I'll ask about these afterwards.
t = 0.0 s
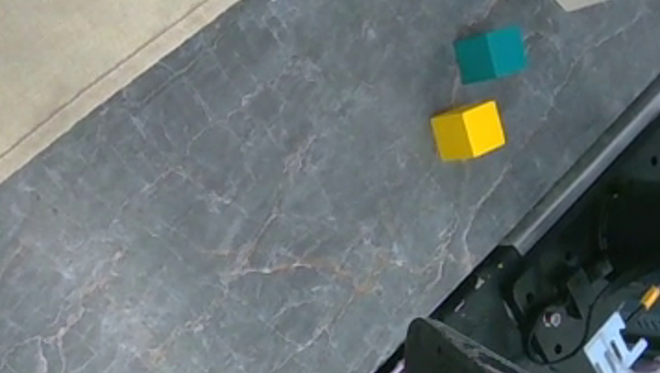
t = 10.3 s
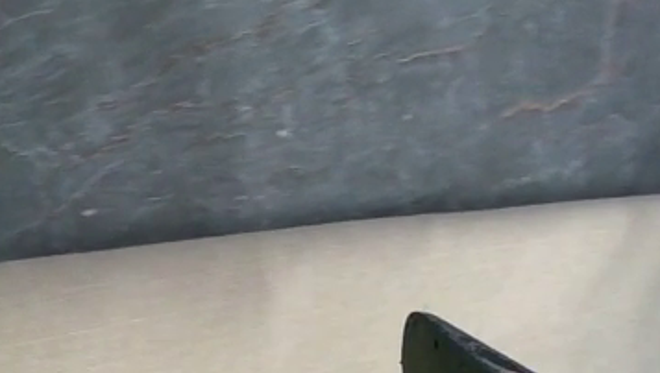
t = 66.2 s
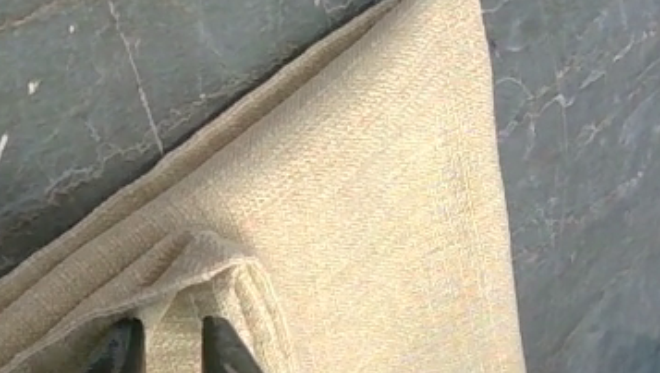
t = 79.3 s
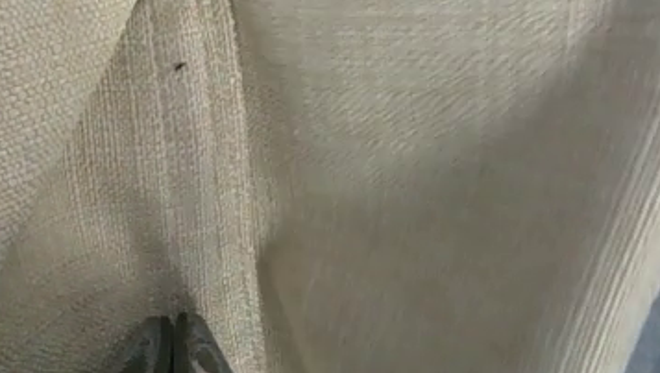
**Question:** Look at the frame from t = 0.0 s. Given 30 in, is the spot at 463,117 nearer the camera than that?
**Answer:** yes

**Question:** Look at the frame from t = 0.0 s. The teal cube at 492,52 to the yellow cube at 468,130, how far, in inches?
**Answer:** 1.9 in

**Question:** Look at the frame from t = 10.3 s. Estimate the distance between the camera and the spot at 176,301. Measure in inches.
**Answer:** 8.7 in

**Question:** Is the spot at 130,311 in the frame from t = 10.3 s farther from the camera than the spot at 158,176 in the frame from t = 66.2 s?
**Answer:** yes

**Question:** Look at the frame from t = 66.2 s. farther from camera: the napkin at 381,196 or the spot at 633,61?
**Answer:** the spot at 633,61

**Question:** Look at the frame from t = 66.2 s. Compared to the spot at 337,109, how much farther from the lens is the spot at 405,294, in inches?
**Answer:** 1.7 in

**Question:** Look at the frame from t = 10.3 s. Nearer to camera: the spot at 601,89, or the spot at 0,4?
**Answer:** the spot at 0,4

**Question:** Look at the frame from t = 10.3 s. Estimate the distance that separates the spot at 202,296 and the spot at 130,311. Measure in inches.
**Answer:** 1.0 in

